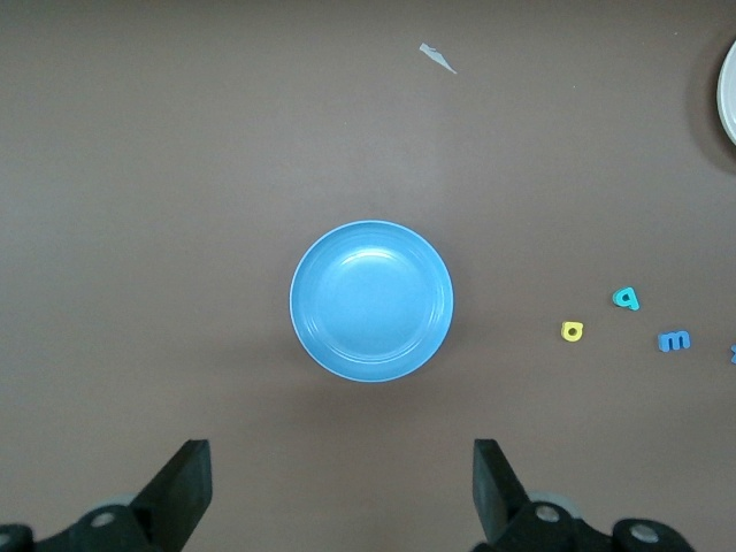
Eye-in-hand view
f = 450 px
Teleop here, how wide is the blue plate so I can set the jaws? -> 19.6 cm, roughly.
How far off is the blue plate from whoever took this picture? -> Maybe 55.6 cm.
